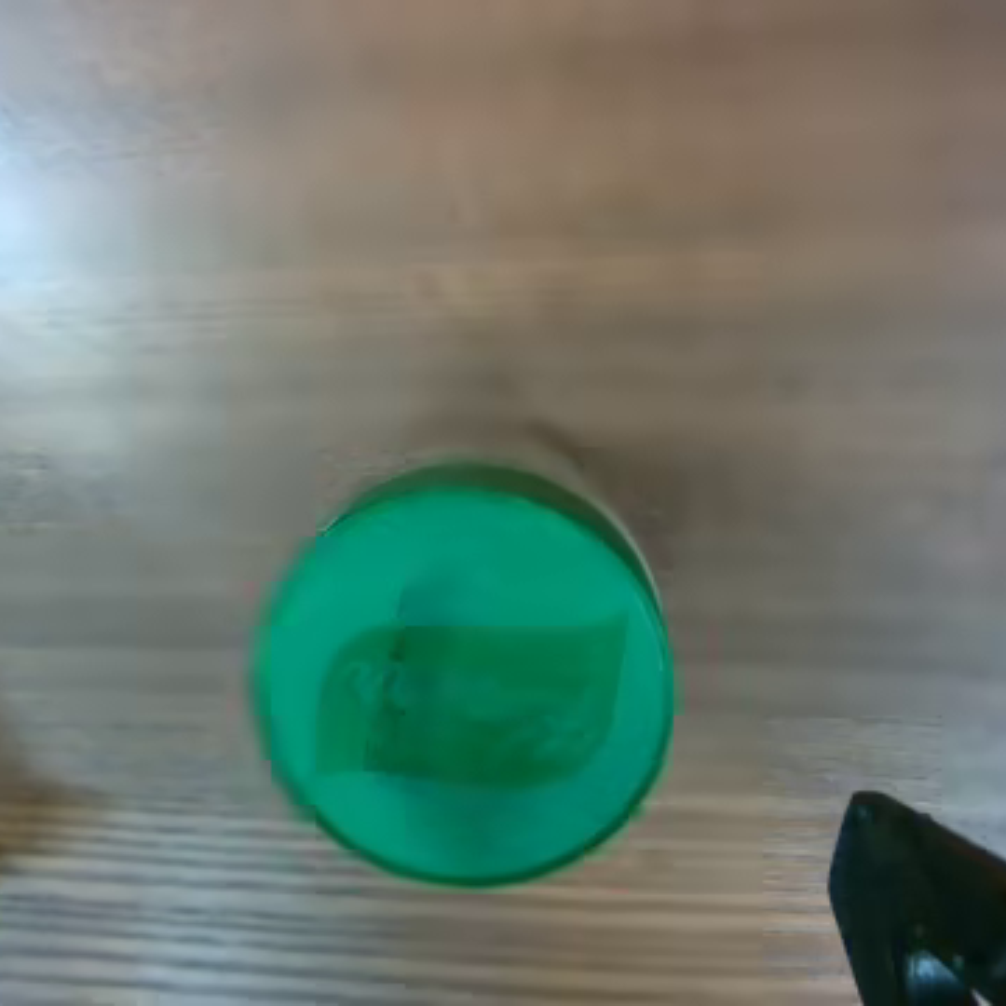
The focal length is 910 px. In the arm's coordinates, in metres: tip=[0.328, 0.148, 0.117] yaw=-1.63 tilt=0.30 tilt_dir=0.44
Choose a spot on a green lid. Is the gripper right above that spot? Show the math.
Green lid: pixel (465, 658)
Going straight down, the gripper lands at: (437, 689)
Offset right in the image ≈ 0.004 m
Offset up in the image ≈ 0.005 m
Image right, in the arm's axes = (cos(yaw), sin(yaw)) = (cos(-1.63), sin(-1.63)) = (-0.059, -0.998)
Image up, in the arm's axes = (-sin(yaw), cos(yaw)) = (0.998, -0.059)
Move = offset right * image right + offset up * image up = 0.004 * (-0.059, -0.998) + 0.005 * (0.998, -0.059) = (0.005, -0.004) m
New position = tip + move = (0.328, 0.148) + (0.005, -0.004) = (0.333, 0.144) m
Length of the move = sqrt(0.005^2 + (-0.004)^2) = 0.006 m
Lined up (within 0.02 m)? 0.006 < 0.02, so yes
